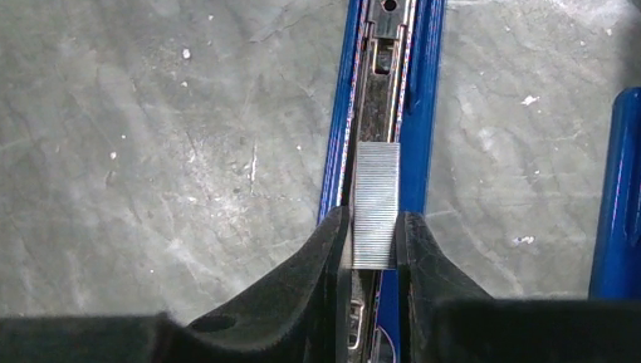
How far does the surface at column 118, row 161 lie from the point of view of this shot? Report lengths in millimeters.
205

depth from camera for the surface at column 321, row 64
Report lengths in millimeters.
190

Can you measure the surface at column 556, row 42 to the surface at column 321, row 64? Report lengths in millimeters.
81

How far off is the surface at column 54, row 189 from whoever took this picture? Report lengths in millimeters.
210

